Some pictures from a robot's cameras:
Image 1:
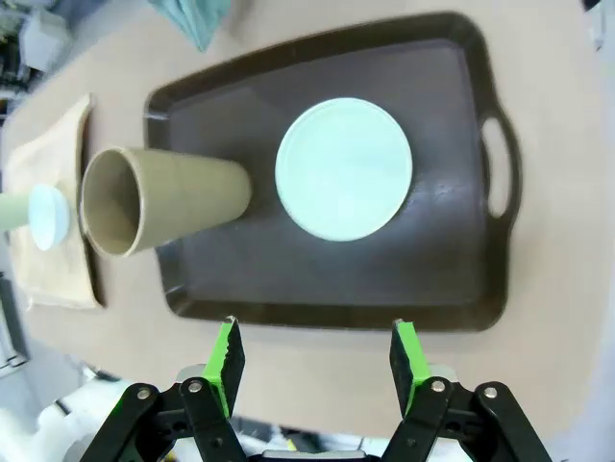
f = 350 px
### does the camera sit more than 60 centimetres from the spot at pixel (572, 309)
nope

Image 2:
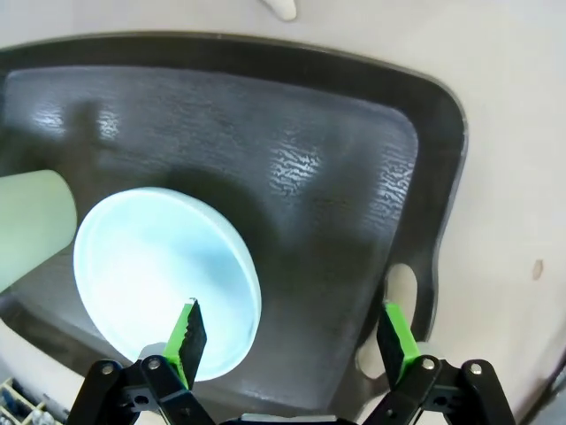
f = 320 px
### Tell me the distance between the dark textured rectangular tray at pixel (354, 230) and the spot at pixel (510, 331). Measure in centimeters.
15.4

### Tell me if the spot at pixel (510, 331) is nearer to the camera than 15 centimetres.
nope

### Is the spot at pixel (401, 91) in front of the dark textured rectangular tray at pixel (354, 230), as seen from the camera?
yep

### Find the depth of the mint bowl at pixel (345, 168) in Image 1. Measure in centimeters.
31.9

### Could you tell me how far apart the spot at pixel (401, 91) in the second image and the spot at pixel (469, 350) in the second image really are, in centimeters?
19.0

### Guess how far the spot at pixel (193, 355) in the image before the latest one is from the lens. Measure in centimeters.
45.4

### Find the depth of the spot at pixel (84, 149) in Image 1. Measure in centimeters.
48.7

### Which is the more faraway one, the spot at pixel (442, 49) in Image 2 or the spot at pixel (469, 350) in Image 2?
spot at pixel (469, 350) in Image 2

